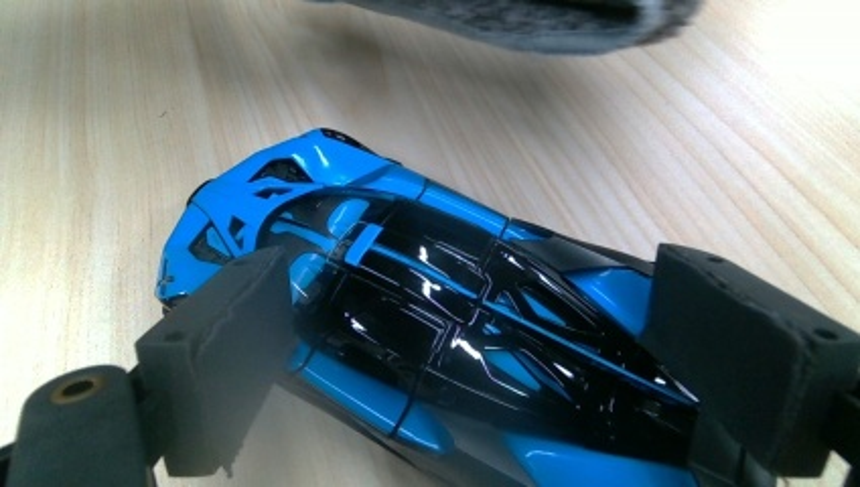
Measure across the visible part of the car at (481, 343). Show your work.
Actual span ≈ 12.5 cm
Opposite edges: (181, 218), (692, 431)
Apparent span = √((692 - 181)² + (431 - 218)²) = 554 px
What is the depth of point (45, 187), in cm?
15.2
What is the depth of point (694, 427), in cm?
7.4
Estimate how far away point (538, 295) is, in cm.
8.6
